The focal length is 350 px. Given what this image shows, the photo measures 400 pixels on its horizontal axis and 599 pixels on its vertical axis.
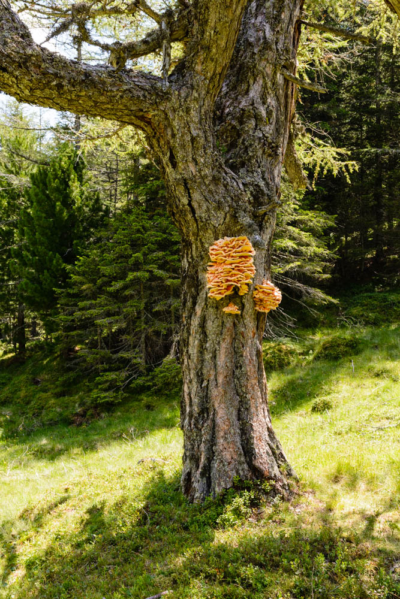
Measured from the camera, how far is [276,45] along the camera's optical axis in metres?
3.87

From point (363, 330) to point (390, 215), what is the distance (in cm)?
792

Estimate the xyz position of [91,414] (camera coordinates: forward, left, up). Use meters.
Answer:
(9.54, 2.95, -3.12)

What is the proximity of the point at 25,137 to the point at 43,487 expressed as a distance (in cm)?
1641

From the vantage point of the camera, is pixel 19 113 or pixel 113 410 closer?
pixel 113 410

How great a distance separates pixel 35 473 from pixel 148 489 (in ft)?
9.72

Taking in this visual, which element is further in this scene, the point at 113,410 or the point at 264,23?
the point at 113,410

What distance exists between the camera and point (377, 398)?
6.19 meters

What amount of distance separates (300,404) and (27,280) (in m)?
11.0

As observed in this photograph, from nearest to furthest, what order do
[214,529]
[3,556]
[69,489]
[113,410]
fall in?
[214,529]
[3,556]
[69,489]
[113,410]

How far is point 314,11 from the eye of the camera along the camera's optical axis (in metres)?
6.00

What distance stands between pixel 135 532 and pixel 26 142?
17.8m

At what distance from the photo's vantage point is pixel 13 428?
9891mm

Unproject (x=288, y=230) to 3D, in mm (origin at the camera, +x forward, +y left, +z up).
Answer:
(10273, -2597, 2009)

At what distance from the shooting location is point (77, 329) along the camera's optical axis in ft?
39.2

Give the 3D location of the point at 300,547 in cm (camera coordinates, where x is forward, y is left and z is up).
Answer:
(273, -78, -194)

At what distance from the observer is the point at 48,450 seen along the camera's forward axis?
7.36 metres

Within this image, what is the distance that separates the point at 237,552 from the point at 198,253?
8.47 feet

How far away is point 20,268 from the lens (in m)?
14.2

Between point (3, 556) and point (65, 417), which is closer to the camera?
point (3, 556)

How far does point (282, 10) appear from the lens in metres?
3.98

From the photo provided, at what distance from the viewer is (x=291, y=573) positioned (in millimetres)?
2533

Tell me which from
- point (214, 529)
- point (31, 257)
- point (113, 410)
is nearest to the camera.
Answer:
point (214, 529)
